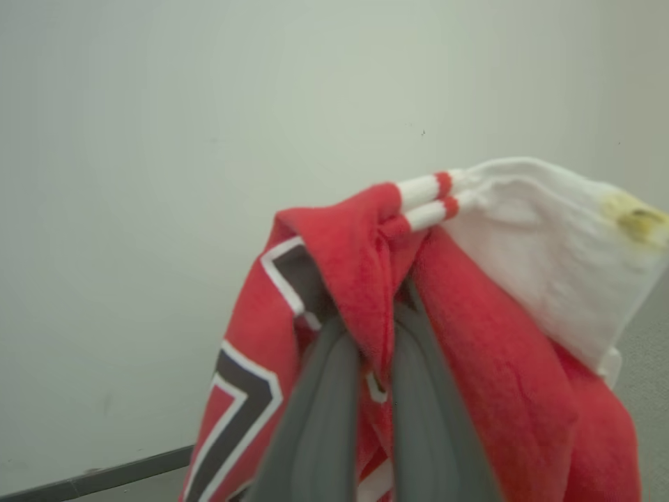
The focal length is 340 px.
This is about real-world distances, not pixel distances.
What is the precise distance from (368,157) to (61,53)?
0.418 m

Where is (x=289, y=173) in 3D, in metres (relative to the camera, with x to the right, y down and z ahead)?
(-0.068, -0.120, 0.558)

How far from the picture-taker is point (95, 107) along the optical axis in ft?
1.567

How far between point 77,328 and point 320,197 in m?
0.435

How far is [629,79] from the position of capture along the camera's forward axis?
0.649m

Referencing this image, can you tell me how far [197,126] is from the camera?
1.676 feet

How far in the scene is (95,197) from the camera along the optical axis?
0.511 metres

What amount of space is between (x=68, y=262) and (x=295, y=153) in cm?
36.9

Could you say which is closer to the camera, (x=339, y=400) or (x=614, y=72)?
(x=339, y=400)

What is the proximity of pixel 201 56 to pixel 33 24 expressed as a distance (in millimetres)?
189

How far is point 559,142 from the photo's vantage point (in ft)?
2.155

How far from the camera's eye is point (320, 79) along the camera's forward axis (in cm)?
52.6

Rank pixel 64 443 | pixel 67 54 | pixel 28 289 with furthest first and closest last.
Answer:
1. pixel 64 443
2. pixel 28 289
3. pixel 67 54

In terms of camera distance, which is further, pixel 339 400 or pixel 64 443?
pixel 64 443

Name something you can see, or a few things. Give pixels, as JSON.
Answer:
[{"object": "bunched jersey", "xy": [491, 363]}]

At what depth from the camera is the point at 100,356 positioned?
1.917 ft

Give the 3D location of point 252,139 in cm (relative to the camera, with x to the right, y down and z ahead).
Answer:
(-11.8, -16.1, 53.2)

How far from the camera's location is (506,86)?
59.5 centimetres
